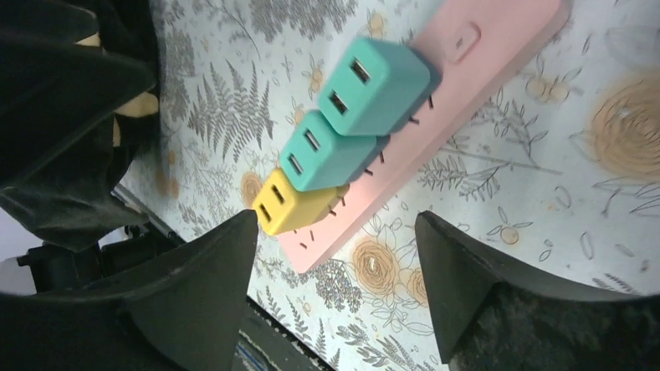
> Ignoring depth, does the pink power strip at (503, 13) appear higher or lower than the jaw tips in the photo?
Higher.
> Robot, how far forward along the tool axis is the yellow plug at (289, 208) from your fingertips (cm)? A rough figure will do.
3 centimetres.
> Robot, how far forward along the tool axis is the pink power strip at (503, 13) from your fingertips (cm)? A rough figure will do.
7 centimetres.
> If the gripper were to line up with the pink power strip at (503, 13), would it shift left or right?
Right.
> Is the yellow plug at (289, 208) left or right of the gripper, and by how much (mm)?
Left by 26 millimetres.
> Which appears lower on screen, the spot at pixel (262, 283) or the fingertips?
The spot at pixel (262, 283).
